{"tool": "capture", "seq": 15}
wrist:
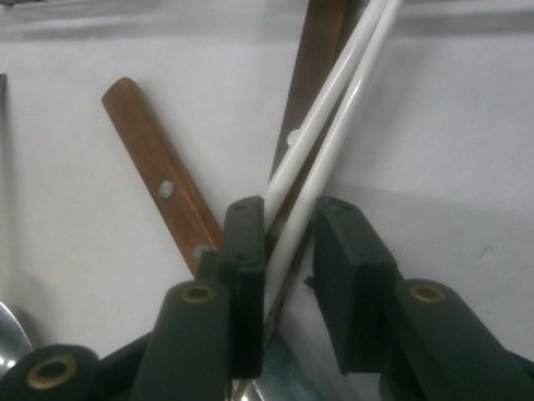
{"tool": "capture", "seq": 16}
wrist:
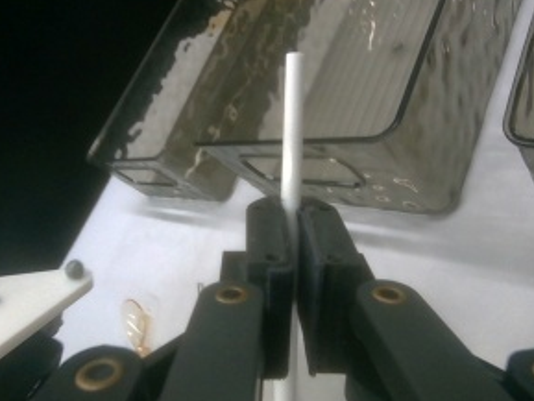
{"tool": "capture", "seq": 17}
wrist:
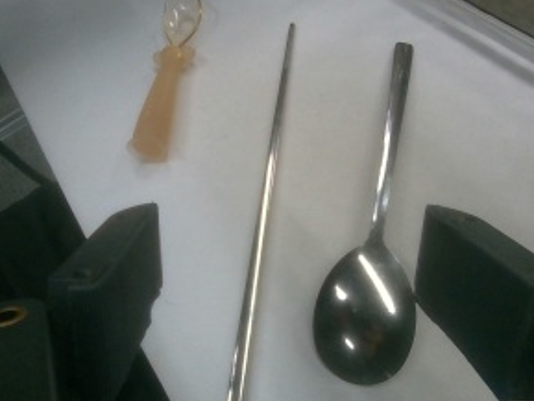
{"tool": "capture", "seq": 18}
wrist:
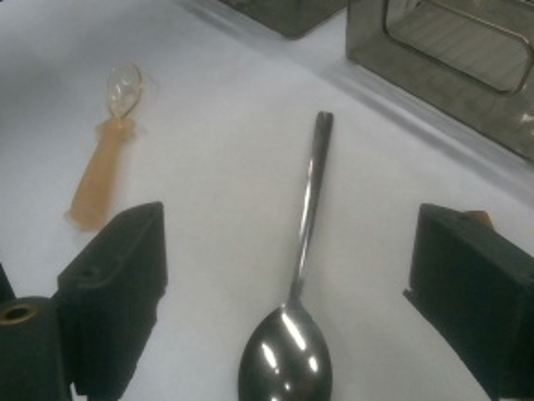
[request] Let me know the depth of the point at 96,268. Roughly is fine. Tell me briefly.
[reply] That's 0.07 m.
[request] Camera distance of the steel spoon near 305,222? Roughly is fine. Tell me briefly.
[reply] Close to 0.21 m.
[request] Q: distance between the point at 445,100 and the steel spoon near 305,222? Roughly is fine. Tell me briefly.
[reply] Roughly 0.11 m in a straight line.
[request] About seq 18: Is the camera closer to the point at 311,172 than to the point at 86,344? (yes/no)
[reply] no
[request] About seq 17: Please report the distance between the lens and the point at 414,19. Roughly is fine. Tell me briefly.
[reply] Maybe 0.24 m.
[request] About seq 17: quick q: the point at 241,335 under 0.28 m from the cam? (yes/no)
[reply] yes
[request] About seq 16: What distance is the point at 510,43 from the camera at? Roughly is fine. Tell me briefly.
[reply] Approximately 0.24 m.
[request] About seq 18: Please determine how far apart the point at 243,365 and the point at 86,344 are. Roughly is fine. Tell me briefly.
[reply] Approximately 0.10 m.
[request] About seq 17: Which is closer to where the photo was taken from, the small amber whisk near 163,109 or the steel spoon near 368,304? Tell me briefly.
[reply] I'd say the steel spoon.
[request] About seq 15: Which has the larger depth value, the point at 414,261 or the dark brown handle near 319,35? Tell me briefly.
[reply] The dark brown handle near 319,35, it's more distant.
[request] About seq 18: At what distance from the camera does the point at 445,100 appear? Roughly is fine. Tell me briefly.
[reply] Its depth is about 0.23 m.
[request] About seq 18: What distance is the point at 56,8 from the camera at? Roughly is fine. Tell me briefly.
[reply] 0.37 m, roughly.
